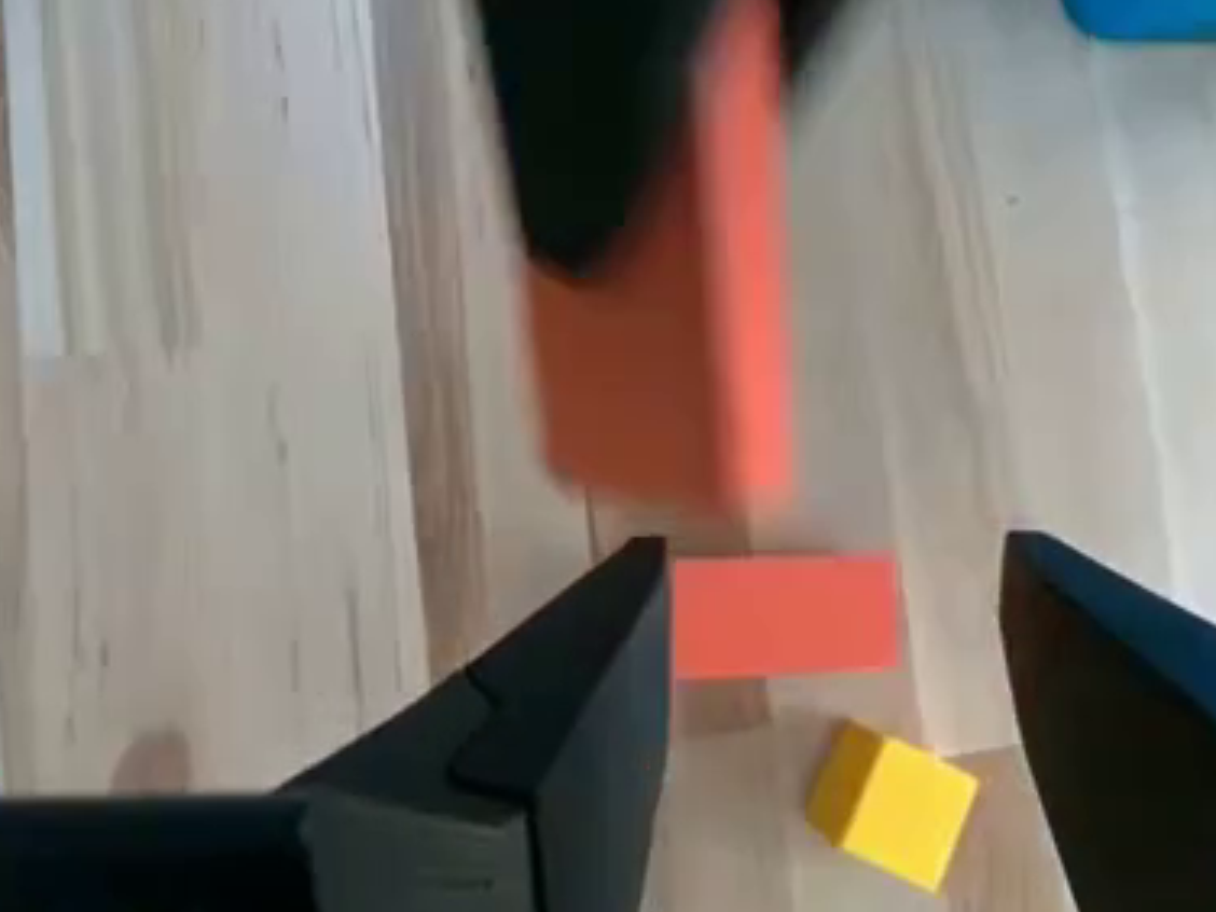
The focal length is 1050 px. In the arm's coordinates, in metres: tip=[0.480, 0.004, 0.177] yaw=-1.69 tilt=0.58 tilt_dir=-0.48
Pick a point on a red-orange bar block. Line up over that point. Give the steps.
Red-orange bar block: at (774, 616)
Going straight down, the gripper lands at: (632, 582)
Error right in the picture ≈ 0.032 m
Error up in the picture ≈ -0.008 m
Picture right, in the arm's axes = (cos(yaw), sin(yaw)) = (cos(-1.69), sin(-1.69)) = (-0.119, -0.993)
Picture up, in the arm's axes = (-sin(yaw), cos(yaw)) = (0.993, -0.119)
Move = error right × picture right + error up × picture up = 0.032 × (-0.119, -0.993) + (-0.008) × (0.993, -0.119) = (-0.012, -0.031) m
New position = tip + move = (0.480, 0.004) + (-0.012, -0.031) = (0.468, -0.027) m
Distance to move = √((-0.012)² + (-0.031)²) = 0.033 m
Lined up before the move (within 0.02 m)? 0.033 ≥ 0.02, so no
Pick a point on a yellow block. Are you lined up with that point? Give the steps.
Yellow block: at (890, 803)
Going straight down, the gripper lands at: (632, 582)
Error right in the picture ≈ 0.064 m
Error up in the picture ≈ -0.055 m
Picture right, in the arm's axes = (cos(yaw), sin(yaw)) = (cos(-1.69), sin(-1.69)) = (-0.119, -0.993)
Picture up, in the arm's axes = (-sin(yaw), cos(yaw)) = (0.993, -0.119)
Move = error right × picture right + error up × picture up = 0.064 × (-0.119, -0.993) + (-0.055) × (0.993, -0.119) = (-0.062, -0.057) m
New position = tip + move = (0.480, 0.004) + (-0.062, -0.057) = (0.418, -0.053) m
Distance to move = √((-0.062)² + (-0.057)²) = 0.084 m
Lined up (within 0.02 m)? 0.084 ≥ 0.02, so no
